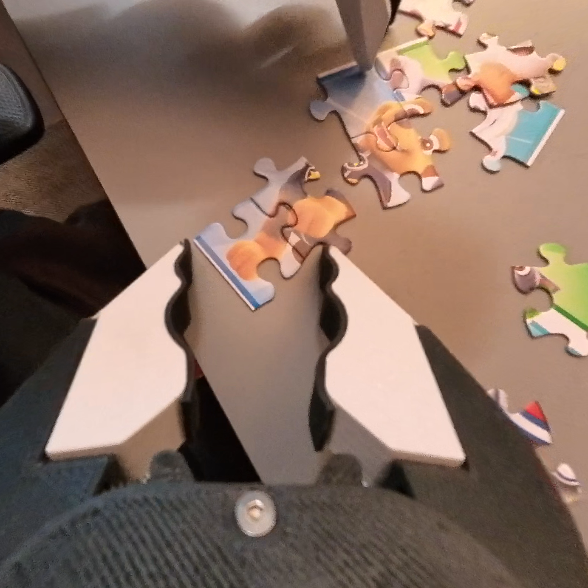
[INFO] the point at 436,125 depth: 7 inches
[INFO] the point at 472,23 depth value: 7 inches
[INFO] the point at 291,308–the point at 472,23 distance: 7 inches
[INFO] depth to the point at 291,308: 6 inches
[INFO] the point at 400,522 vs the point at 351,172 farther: The point at 351,172
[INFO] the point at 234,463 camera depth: 6 inches
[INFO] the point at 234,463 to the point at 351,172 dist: 6 inches
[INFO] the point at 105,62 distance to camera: 6 inches
